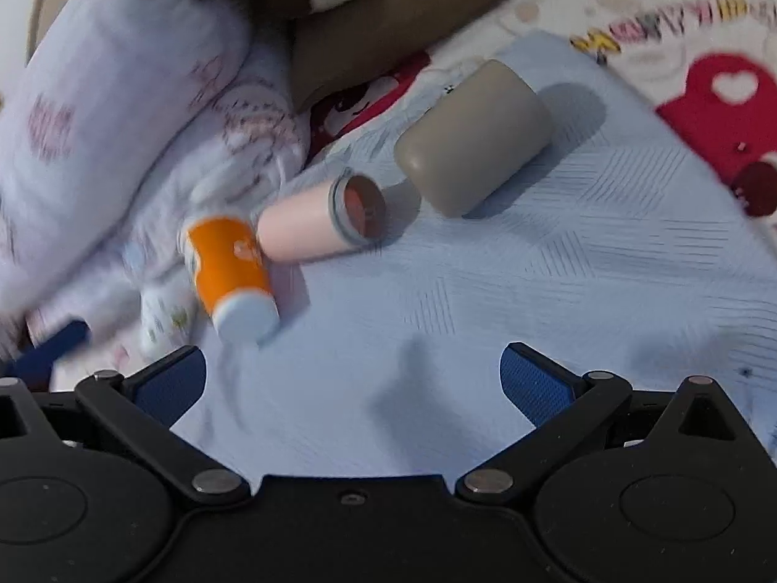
1. Sweeping your eyes across the image from right to left, which do you reach first, the taupe cup located at (474, 138) or the orange cup located at (230, 276)?
the taupe cup
2. If a detector's box slid from the taupe cup located at (474, 138) onto the small white printed cup located at (162, 317) by mistake, did it slide left or right?
left
3. If a point cloud filter discards everything beyond a cutoff distance, which of the small white printed cup located at (162, 317) or the taupe cup located at (474, 138) could survive while the other is cut?
the taupe cup
4. With a horizontal ruler's zero at the left edge of the photo, which has the smaller reading, the pink cup located at (319, 221) or the small white printed cup located at (162, 317)?
the small white printed cup
